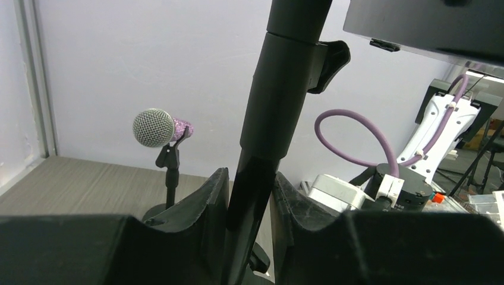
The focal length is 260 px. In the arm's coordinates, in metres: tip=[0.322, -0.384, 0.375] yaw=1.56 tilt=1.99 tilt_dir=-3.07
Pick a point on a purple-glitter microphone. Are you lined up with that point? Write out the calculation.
Purple-glitter microphone: pixel (158, 129)
Where the gripper would land if it went straight down: below the picture
Offset right in the picture ≈ -0.105 m
Offset up in the picture ≈ 0.164 m
Picture right, in the arm's axes = (cos(yaw), sin(yaw)) = (cos(1.56), sin(1.56)) = (0.011, 1.000)
Picture up, in the arm's axes = (-sin(yaw), cos(yaw)) = (-1.000, 0.011)
Move = offset right * picture right + offset up * picture up = -0.105 * (0.011, 1.000) + 0.164 * (-1.000, 0.011) = (-0.165, -0.103) m
New position = tip + move = (0.322, -0.384) + (-0.165, -0.103) = (0.157, -0.487) m
Distance to move = sqrt((-0.165)^2 + (-0.103)^2) = 0.195 m
Lined up (within 0.02 m)? 0.195 >= 0.02, so no
